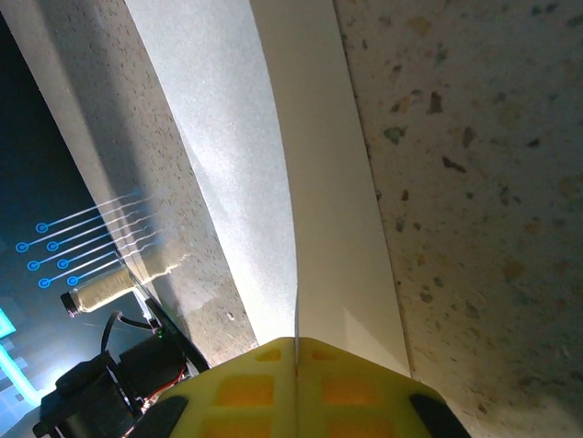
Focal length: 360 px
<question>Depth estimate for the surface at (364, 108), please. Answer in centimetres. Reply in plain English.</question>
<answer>The surface at (364, 108) is at a depth of 6.7 cm.</answer>
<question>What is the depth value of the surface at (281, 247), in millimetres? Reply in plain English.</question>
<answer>Measured from the camera, the surface at (281, 247) is 117 mm away.</answer>
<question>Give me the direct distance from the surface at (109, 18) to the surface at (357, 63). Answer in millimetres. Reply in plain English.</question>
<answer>The real-world distance between the surface at (109, 18) and the surface at (357, 63) is approximately 143 mm.</answer>
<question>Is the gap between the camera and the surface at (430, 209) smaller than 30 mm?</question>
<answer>No</answer>
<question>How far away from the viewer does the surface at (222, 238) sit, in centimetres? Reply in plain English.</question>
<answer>The z-distance from the camera to the surface at (222, 238) is 16.0 cm.</answer>
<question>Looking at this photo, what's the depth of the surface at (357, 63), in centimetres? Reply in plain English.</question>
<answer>The surface at (357, 63) has a depth from the camera of 6.4 cm.</answer>
